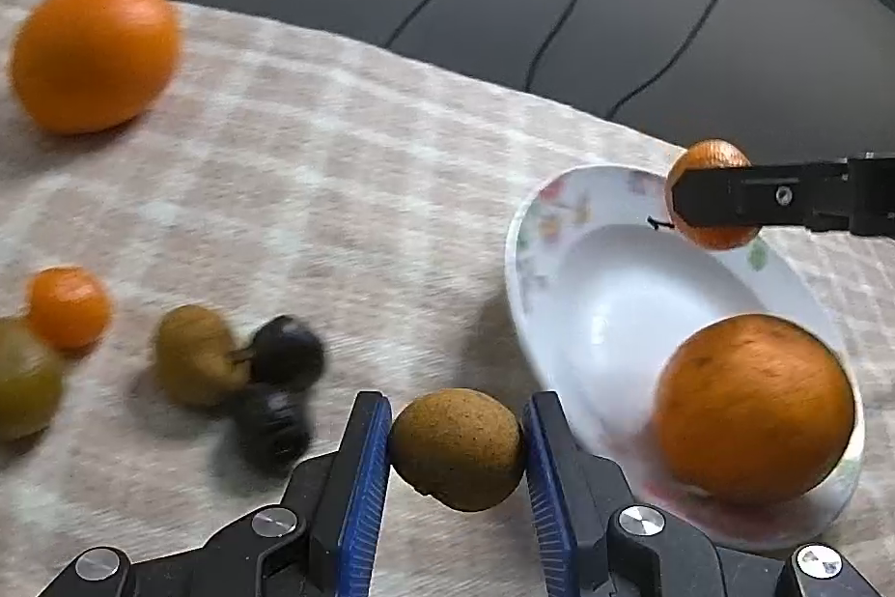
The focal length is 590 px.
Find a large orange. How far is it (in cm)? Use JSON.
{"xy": [755, 408], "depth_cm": 15.6}
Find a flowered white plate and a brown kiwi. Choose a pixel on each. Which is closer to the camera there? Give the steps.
Flowered white plate: pixel (596, 282), depth: about 24.3 cm
Brown kiwi: pixel (458, 446), depth: about 10.6 cm
Comparison: 10.6 < 24.3
Closer to the camera: brown kiwi
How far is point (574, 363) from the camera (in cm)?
20.7
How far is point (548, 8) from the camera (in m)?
0.44
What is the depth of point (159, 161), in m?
0.21
